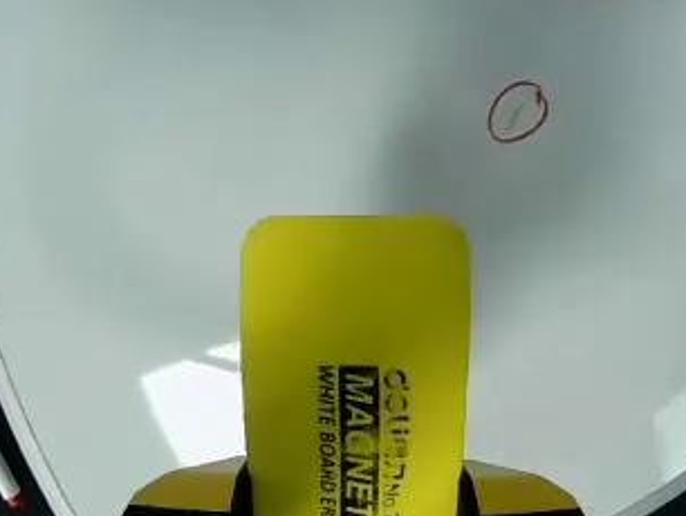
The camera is 23.4cm above the table.
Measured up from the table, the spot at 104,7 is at 0.0cm.
